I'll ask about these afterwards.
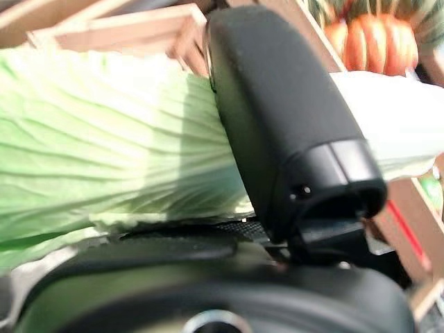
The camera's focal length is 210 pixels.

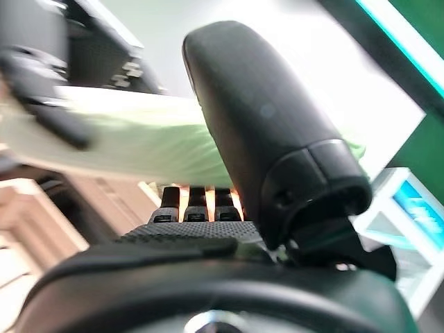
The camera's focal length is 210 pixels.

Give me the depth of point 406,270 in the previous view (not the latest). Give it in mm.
approximately 511 mm
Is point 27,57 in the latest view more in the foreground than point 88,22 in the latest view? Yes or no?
yes
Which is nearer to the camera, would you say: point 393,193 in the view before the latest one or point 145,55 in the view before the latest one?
point 393,193 in the view before the latest one
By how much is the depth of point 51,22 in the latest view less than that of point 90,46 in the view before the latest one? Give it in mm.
244 mm
